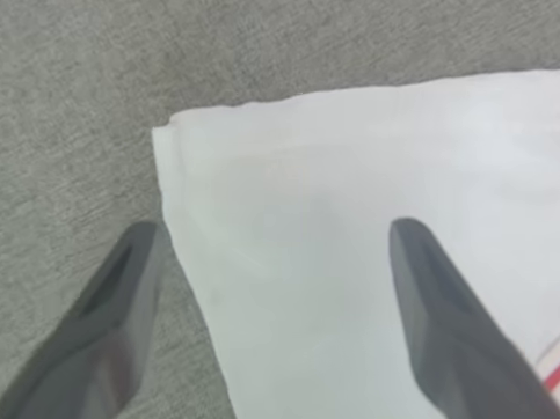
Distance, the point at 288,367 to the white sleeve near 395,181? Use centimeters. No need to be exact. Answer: 6
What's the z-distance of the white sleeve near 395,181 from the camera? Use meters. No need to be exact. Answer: 0.15
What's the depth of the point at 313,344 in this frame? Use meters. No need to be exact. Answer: 0.15
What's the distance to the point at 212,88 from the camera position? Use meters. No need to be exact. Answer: 0.16
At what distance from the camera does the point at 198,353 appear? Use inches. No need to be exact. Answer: 6
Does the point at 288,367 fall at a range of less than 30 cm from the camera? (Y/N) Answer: Y
